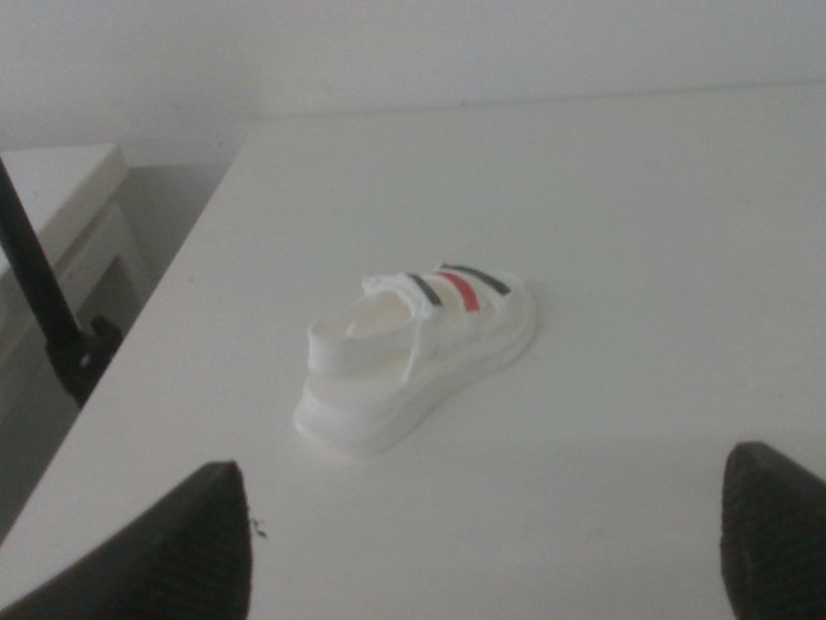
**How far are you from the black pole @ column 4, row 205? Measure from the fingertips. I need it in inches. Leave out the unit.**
16.4

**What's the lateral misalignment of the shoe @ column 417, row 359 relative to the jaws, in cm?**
left 2.5

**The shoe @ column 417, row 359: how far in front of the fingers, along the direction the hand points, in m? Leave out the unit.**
0.196

